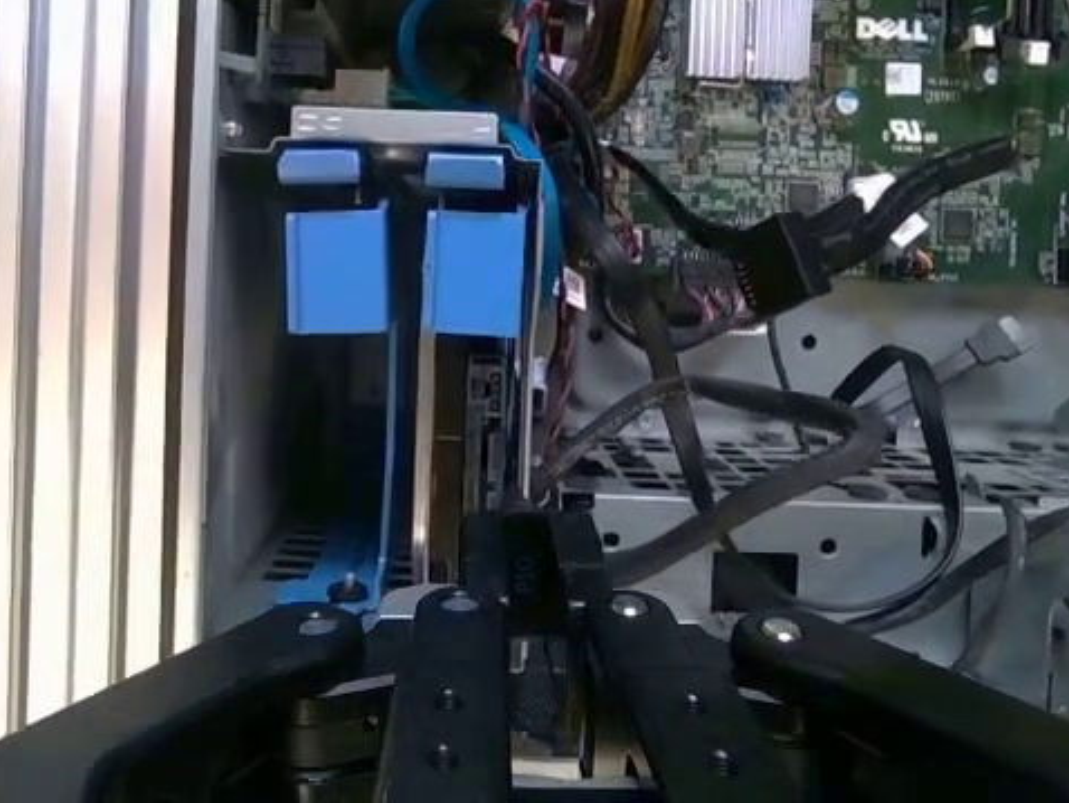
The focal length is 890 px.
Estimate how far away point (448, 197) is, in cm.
19.4
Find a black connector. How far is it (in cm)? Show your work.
Location: (781, 271)
Edges: (762, 219), (796, 304)
Span in the image = √((796 - 762)² + (304 - 219)²) = 92 px
Physical span ≈ 3.1 cm
Distance = focal length · physical span / span in the image = 890 · 3.1 / 92 = 30.0 cm
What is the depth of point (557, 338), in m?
0.259
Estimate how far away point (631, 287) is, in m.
0.218
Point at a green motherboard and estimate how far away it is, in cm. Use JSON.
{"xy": [902, 97], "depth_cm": 32.1}
